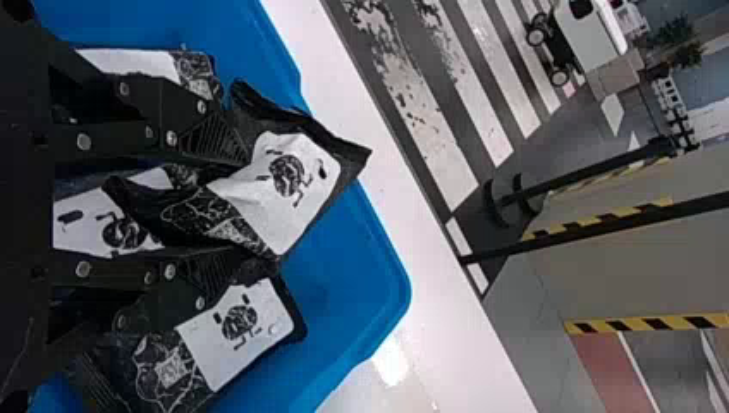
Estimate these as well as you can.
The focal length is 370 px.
(1) From the camera, how far is the blue bin seen at (389, 288)?
Solution: 0.30 m
(2) i need the depth for the spot at pixel (343, 350)
Solution: 0.25 m
(3) Give me the direct distance from the spot at pixel (583, 253) to the blue bin seen at (389, 288).
Solution: 2.26 m
(4) the depth at the spot at pixel (583, 253)?
Solution: 2.16 m
(5) Please report the distance between the lens and the spot at pixel (702, 155).
Solution: 2.21 m
(6) How far away from the viewer does the spot at pixel (540, 174) sit?
Solution: 2.98 m
(7) Camera-to-spot at pixel (502, 160) range?
Solution: 2.56 m
